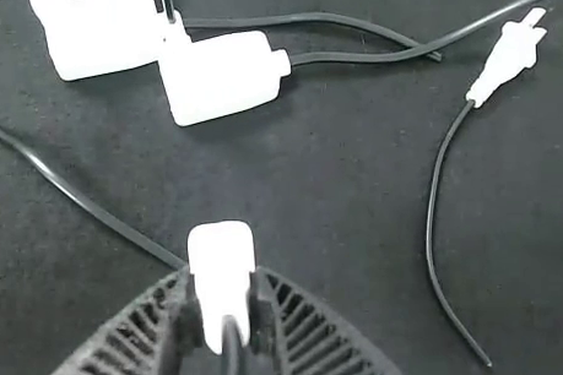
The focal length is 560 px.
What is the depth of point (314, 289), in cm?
23.0
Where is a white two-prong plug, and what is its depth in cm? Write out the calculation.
Pixel: (220, 261)
Opposite edges: (196, 290), (249, 285)
Size in the image = √((249 - 196)² + (290 - 285)²) = 53 px
Actual size ≈ 1.3 cm
Distance = focal length × actual size / size in the image = 560 × 1.3 / 53 = 13.7 cm
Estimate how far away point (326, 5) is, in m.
0.274
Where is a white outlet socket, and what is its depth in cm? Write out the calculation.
Pixel: (225, 76)
Opposite edges: (165, 89), (289, 56)
Size in the image = √((289 - 165)² + (89 - 56)²) = 128 px
Actual size ≈ 5.7 cm
Distance = focal length × actual size / size in the image = 560 × 5.7 / 128 = 24.9 cm
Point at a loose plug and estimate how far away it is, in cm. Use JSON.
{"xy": [507, 55], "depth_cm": 25.2}
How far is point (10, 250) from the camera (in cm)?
23.1
